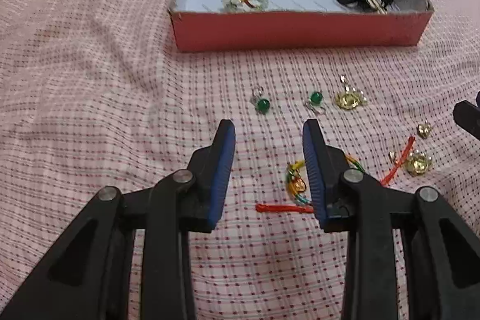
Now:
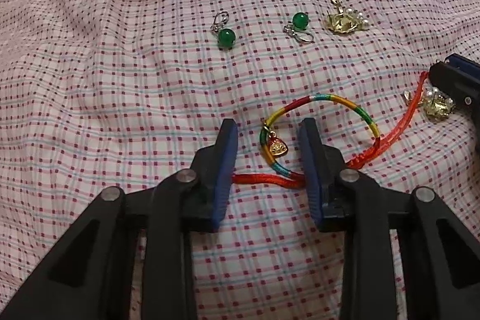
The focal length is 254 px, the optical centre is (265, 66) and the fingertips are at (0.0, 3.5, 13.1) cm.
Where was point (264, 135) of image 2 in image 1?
[290, 176]
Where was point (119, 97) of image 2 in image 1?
[181, 148]
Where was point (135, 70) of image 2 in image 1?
[192, 127]
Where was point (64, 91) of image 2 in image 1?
[130, 136]
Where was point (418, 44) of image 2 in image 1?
[405, 114]
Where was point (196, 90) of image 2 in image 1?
[238, 140]
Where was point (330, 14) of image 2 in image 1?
[338, 92]
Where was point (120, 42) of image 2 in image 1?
[178, 103]
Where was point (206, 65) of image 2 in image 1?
[247, 124]
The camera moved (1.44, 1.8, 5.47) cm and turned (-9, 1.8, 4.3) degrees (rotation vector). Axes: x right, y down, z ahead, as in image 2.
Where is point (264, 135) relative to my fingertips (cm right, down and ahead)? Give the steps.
Same point in image 1: (290, 176)
Lens distortion: too large to triangulate
Estimated depth ≈ 10.7 cm
Right of the camera = (x - centre x) × depth / focal length = (264 - 265) × 10.7 / 254 = 0.0 cm
Down from the camera = (y - centre y) × depth / focal length = (135 - 66) × 10.7 / 254 = 2.9 cm
Offset = (right, down, depth) - fingertips = (0.0, 2.9, 10.7) - (0.0, 3.5, 13.1) = (0.0, -0.6, -2.4) cm
Between the fingers? maybe
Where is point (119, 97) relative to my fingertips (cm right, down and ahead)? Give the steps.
Same point in image 1: (181, 148)
Lens distortion: too large to triangulate
Estimated depth ≈ 11.4 cm
Right of the camera ≈ -7.5 cm
Down from the camera ≈ 1.6 cm
Offset = (right, down, depth) - fingertips = (-7.5, 1.6, 11.4) - (0.0, 3.5, 13.1) = (-7.5, -1.9, -1.7) cm
Between the fingers? no
